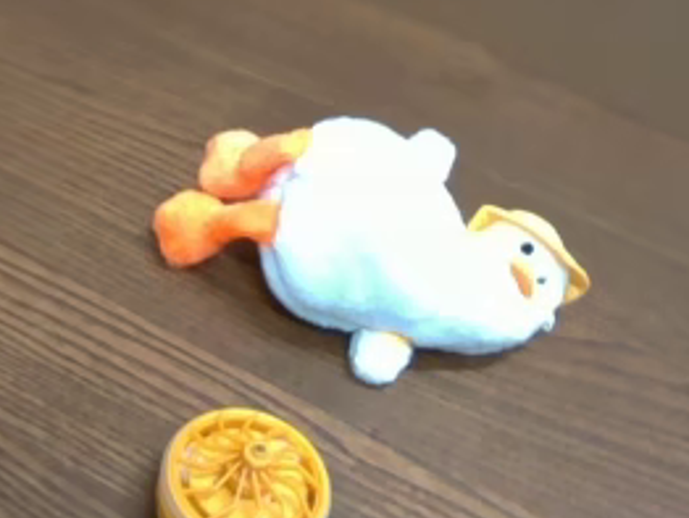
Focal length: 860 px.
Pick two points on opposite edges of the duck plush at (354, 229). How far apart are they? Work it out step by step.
Real span ≈ 15.2 cm
Opposite edges: (210, 142), (532, 336)
Span in the image = sqrt((532 - 210)^2 + (336 - 142)^2) = 376 px
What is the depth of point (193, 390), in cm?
30.5
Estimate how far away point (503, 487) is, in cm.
30.8
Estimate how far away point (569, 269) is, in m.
0.350
